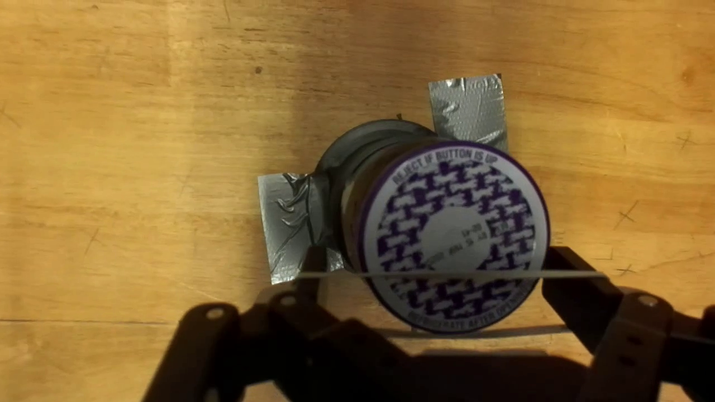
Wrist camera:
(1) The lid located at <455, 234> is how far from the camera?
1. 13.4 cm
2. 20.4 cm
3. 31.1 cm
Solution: 1
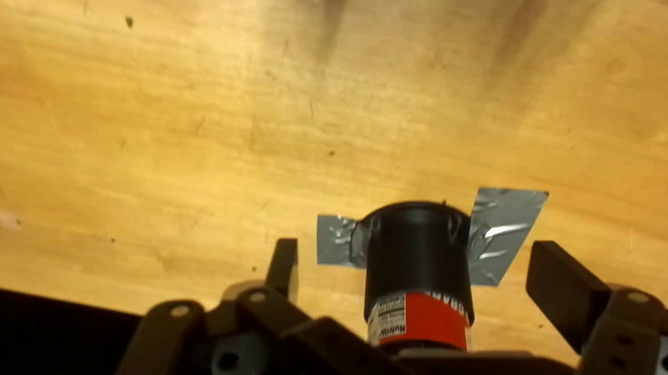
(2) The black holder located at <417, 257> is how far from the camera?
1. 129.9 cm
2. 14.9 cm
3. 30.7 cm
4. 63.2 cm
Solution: 3
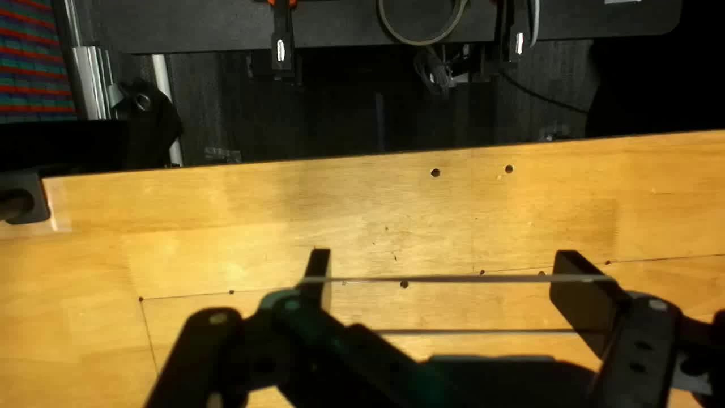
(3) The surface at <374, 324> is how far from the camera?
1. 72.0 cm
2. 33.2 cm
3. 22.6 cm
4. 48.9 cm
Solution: 4
